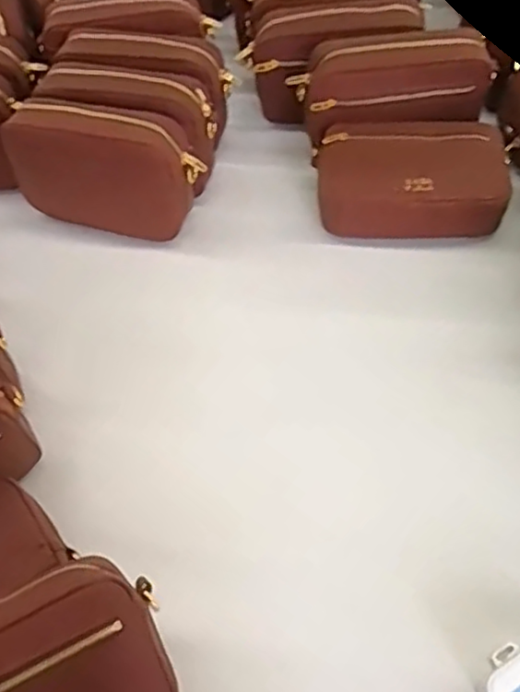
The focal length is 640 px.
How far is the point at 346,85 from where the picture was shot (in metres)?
0.671

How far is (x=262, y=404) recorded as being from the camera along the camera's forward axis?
1.982ft

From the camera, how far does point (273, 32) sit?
705 mm

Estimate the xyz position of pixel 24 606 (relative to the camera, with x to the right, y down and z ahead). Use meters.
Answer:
(-0.148, 0.164, 0.395)

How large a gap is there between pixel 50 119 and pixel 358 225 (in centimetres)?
32.5

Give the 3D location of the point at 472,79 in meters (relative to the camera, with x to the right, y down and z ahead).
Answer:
(0.217, -0.272, 0.668)

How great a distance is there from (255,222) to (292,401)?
22.3 cm

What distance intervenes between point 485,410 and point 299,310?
7.90 inches

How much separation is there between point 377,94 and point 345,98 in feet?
0.108

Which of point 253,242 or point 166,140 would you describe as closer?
point 166,140

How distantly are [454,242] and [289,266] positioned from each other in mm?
170

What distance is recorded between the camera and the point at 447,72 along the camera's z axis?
65.9 centimetres

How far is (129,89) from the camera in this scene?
663mm

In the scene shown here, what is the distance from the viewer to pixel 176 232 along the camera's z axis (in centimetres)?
68.7

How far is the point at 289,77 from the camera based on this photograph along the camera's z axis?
0.697m

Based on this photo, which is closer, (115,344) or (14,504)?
(14,504)

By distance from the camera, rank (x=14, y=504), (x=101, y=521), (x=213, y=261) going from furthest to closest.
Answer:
(x=213, y=261) > (x=101, y=521) > (x=14, y=504)

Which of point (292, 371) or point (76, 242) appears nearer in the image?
point (292, 371)

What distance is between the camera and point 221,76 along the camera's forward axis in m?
0.704

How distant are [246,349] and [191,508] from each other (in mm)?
168

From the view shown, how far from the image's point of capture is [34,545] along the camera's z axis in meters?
0.470

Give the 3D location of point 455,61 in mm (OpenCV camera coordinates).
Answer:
(196, -286, 656)

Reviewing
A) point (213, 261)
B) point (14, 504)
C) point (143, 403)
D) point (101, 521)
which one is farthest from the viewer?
point (213, 261)
